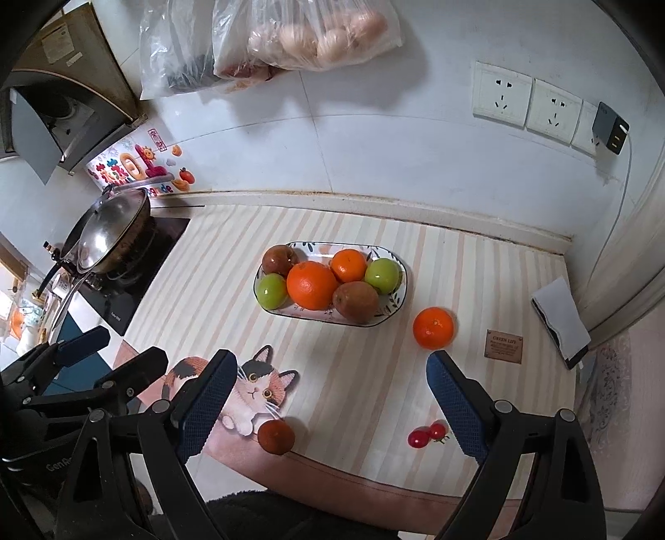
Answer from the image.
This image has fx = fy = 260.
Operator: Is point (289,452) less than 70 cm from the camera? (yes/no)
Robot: Yes
